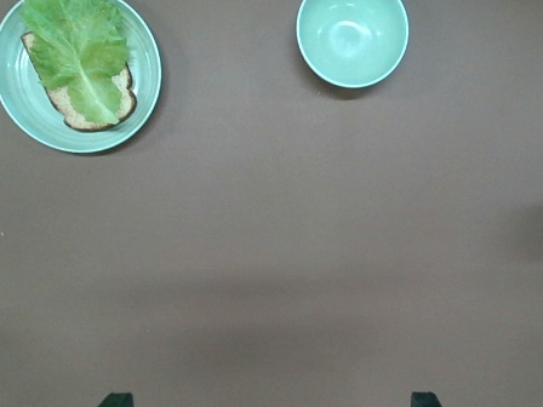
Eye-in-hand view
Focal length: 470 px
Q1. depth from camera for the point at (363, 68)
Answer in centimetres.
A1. 59.8 centimetres

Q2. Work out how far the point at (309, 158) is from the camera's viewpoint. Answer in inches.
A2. 24.5 inches

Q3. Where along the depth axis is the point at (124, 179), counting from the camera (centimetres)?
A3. 62.4 centimetres

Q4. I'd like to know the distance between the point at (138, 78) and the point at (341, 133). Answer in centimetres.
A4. 26.7 centimetres

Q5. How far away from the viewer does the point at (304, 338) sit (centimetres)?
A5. 63.8 centimetres

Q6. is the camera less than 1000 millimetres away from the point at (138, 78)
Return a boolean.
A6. True

